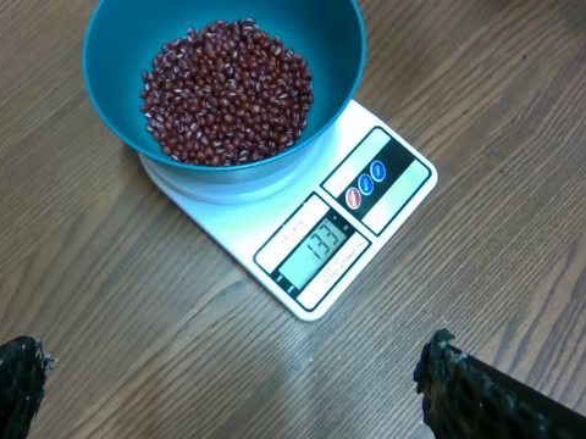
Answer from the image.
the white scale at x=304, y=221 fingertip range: 19.5 cm.
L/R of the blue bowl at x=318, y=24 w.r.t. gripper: Right.
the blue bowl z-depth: 27.1 cm.
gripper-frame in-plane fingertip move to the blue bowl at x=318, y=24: 5.5 cm right, 7.4 cm up.
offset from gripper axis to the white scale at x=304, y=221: 4.7 cm right, 5.2 cm down.
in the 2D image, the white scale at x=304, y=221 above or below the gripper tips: Above.
